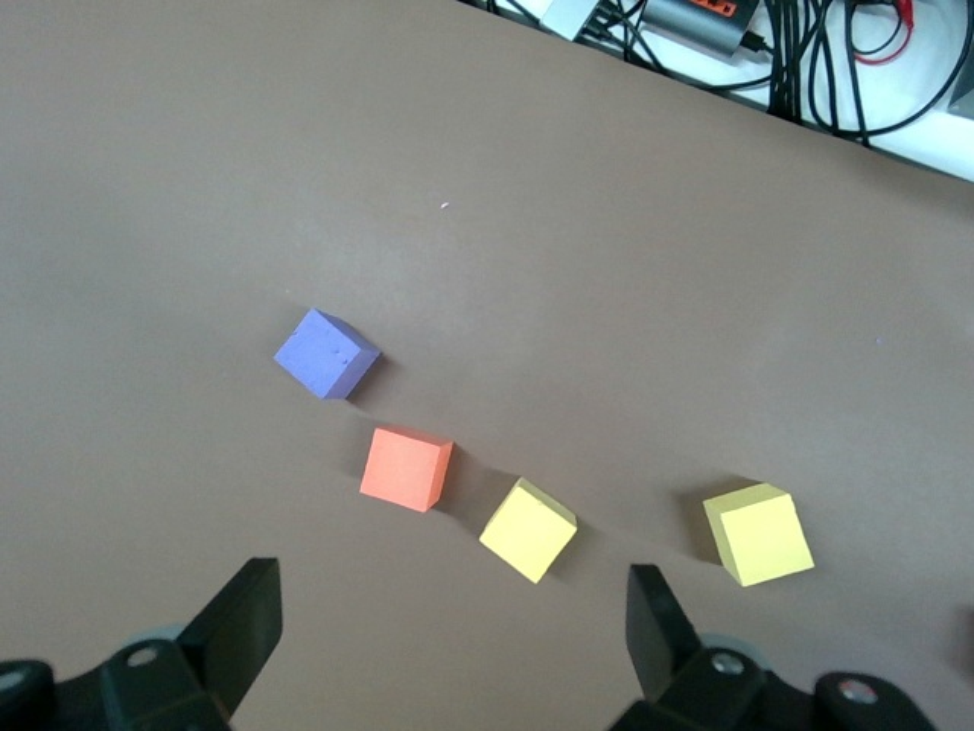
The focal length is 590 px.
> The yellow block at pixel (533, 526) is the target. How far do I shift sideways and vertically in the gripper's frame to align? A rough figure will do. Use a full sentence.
The in-plane displacement from the gripper axis to the yellow block at pixel (533, 526) amounts to 5 centimeters right and 10 centimeters down.
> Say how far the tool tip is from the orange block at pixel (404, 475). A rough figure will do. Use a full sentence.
Measured from the fingertips, the orange block at pixel (404, 475) is 36 centimeters away.
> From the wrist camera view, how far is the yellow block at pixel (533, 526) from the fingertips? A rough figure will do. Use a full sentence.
The gap between the jaw tips and the yellow block at pixel (533, 526) is about 35 centimeters.
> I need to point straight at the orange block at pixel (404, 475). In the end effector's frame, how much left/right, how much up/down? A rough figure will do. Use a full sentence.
The alignment correction needed for the orange block at pixel (404, 475) in the gripper's own frame is 7 centimeters left and 6 centimeters down.
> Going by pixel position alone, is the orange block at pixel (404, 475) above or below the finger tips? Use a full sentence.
In the frame, the orange block at pixel (404, 475) is above the finger tips.
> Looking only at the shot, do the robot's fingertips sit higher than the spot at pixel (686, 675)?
Yes.
